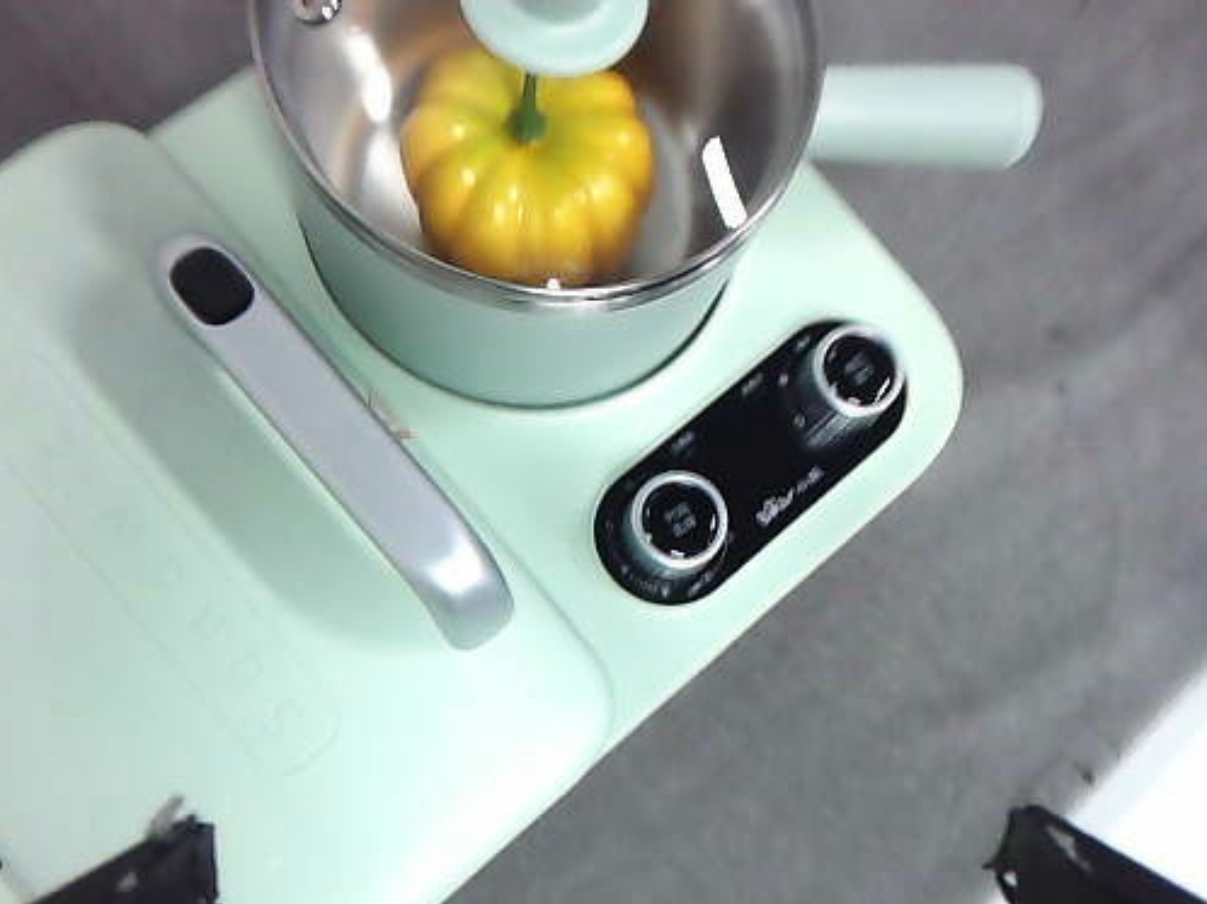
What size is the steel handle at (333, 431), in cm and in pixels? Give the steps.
Real size ~ 13.8 cm
Opposite edges: (174, 241), (499, 630)
Size in the image = sqrt((499 - 174)**2 + (630 - 241)**2) = 507 px
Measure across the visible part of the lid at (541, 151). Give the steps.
Real size ~ 13.5 cm
Opposite edges: (294, 151), (801, 151)
Size in the image = 801 - 294 = 507 px
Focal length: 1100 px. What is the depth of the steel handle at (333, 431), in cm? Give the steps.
Depth = focal length * real size / size in the image = 1100 * 13.8 / 507 = 29.9 cm
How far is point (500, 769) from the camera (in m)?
0.32
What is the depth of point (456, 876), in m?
0.32
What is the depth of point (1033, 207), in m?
0.49
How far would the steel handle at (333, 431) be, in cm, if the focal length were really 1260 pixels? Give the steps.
Depth = focal length * real size / size in the image = 1260 * 13.8 / 507 = 34.3 cm
